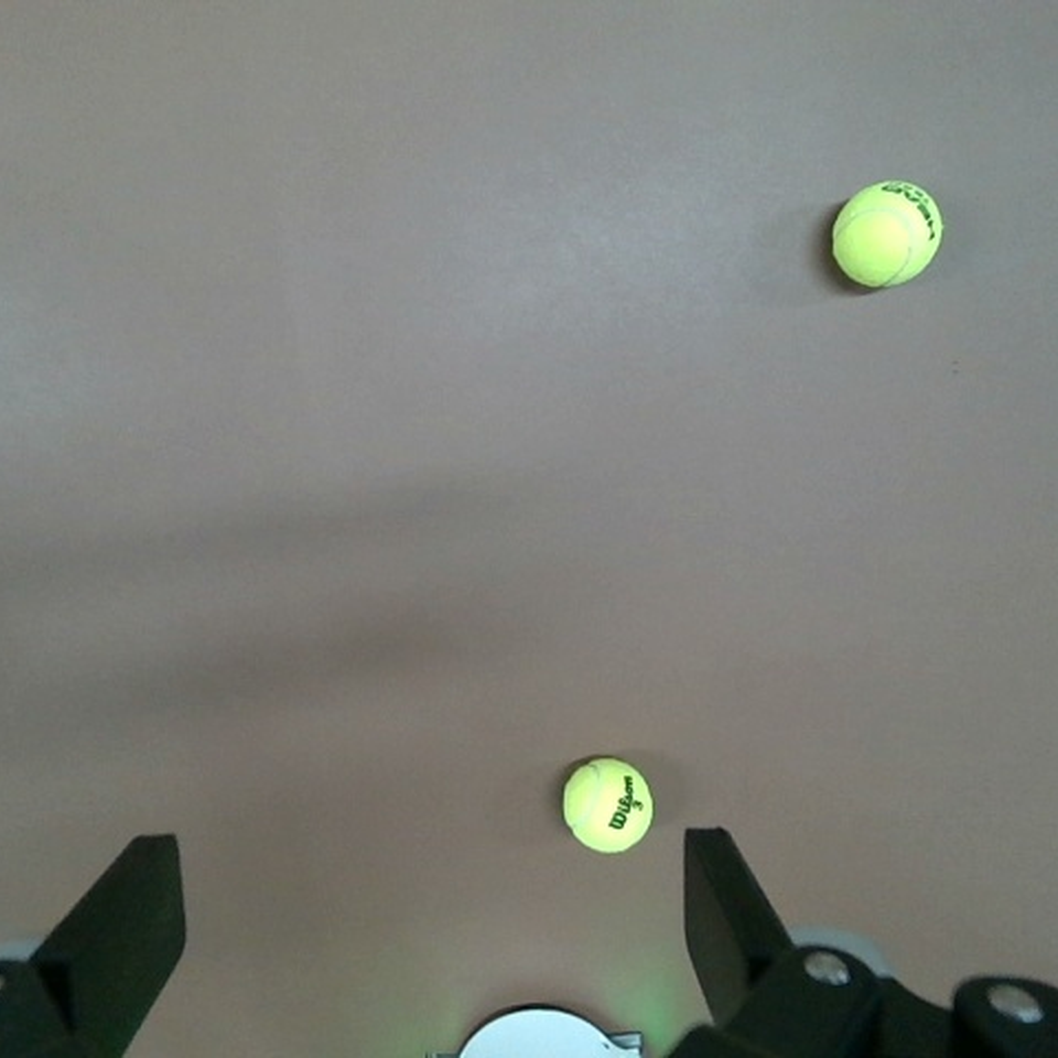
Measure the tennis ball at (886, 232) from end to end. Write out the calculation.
True size ≈ 6.5 cm
Opposite edges: (852, 198), (922, 269)
Size in pixels = √((922 - 852)² + (269 - 198)²) = 100 px
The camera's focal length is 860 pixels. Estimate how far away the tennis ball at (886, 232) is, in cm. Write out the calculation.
Distance = focal length · true size / size in pixels = 860 · 6.5 / 100 = 55.9 cm
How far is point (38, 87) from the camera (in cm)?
58.2
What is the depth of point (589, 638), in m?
0.67
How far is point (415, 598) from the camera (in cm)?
65.9
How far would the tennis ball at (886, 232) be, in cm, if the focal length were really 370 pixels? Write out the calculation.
Distance = focal length · true size / size in pixels = 370 · 6.5 / 100 = 24.1 cm
